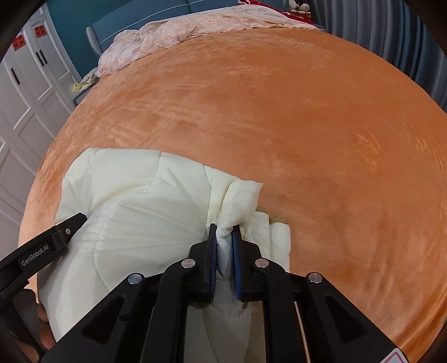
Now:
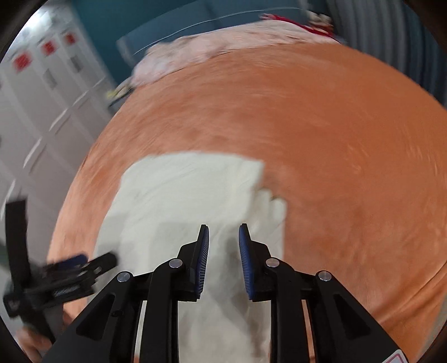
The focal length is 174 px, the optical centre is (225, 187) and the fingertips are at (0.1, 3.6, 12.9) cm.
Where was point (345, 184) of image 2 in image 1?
[362, 185]
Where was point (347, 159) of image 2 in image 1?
[358, 150]
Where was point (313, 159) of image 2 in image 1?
[316, 150]
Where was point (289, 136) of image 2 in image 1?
[279, 119]
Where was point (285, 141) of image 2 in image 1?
[276, 126]
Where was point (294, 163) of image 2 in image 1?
[292, 155]
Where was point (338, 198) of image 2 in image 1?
[356, 204]
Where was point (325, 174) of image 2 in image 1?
[335, 170]
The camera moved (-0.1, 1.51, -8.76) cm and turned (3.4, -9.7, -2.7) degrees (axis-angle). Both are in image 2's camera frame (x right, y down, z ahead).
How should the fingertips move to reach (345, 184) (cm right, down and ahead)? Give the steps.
In image 1: (362, 185)
Lens distortion: too large to triangulate
Depth: about 21.4 cm
Right of the camera: about 18.0 cm
Down from the camera: about -0.3 cm
Offset = (right, down, depth) - fingertips = (18.0, -0.3, 21.4) - (0.1, 3.6, 12.9) = (17.9, -3.9, 8.5) cm
Would closing now pinch that exact spot? no
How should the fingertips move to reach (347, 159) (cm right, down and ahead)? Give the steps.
In image 1: (358, 150)
Lens distortion: too large to triangulate
Depth: about 23.7 cm
Right of the camera: about 20.8 cm
Down from the camera: about -4.7 cm
Offset = (right, down, depth) - fingertips = (20.8, -4.7, 23.7) - (0.1, 3.6, 12.9) = (20.7, -8.3, 10.8) cm
Would closing now pinch that exact spot? no
